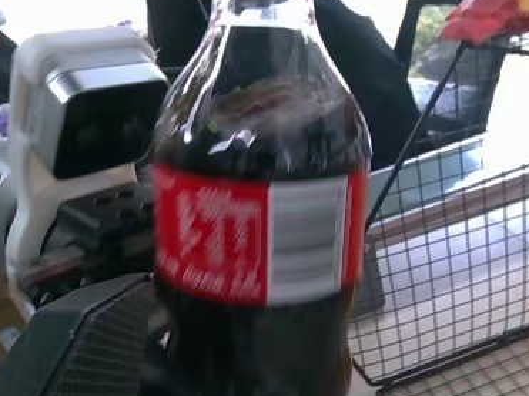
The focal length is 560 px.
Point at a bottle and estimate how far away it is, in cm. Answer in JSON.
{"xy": [261, 154], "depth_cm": 13.3}
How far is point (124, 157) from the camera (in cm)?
20.0
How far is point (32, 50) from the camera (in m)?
0.177
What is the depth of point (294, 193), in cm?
13.6
